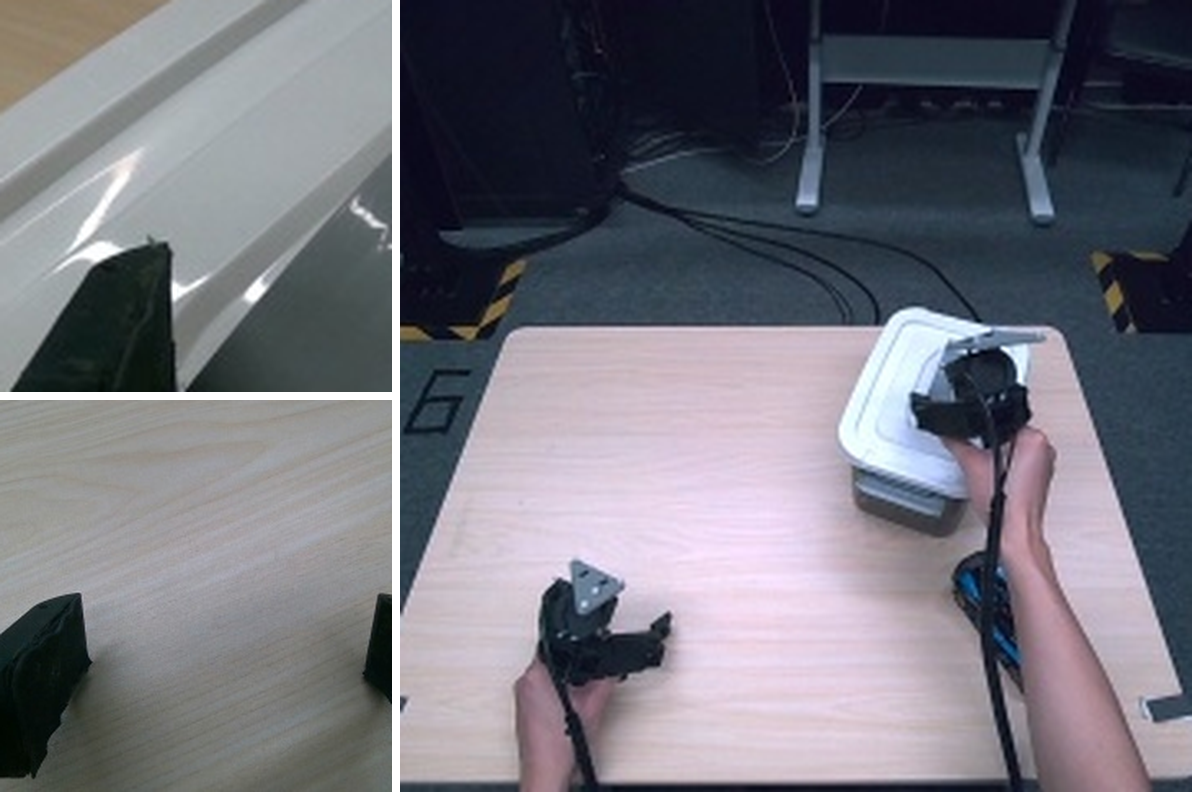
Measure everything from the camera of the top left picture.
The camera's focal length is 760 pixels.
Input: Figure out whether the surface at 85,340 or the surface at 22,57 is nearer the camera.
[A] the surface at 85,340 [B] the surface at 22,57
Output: A
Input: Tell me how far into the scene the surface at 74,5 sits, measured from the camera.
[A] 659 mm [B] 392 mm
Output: B
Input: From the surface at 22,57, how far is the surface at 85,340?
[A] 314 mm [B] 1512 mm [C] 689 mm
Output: A
